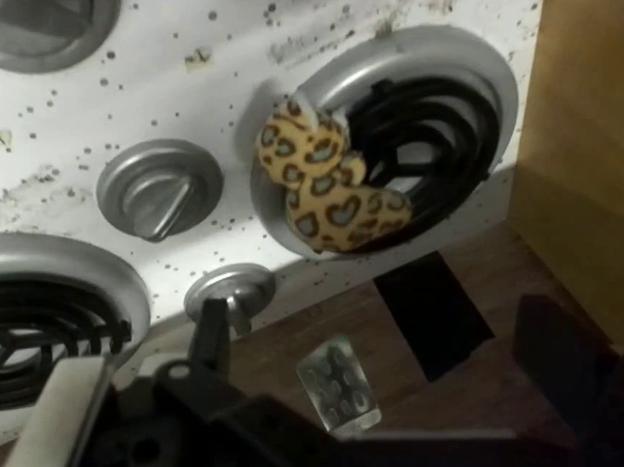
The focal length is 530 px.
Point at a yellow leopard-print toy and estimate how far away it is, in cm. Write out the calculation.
Location: (343, 213)
Edges: (272, 115), (370, 240)
Apparent size = sqrt((370 - 272)**2 + (240 - 115)**2) = 159 px
Real size ~ 5.8 cm
Distance from the camera = focal length * real size / apparent size = 530 * 5.8 / 159 = 19.3 cm
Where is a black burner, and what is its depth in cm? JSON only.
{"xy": [40, 316], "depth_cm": 24.8}
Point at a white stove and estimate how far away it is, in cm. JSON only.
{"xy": [166, 82], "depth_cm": 19.4}
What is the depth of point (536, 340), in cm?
14.1
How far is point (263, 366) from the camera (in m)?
0.34
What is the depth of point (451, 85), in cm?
21.8
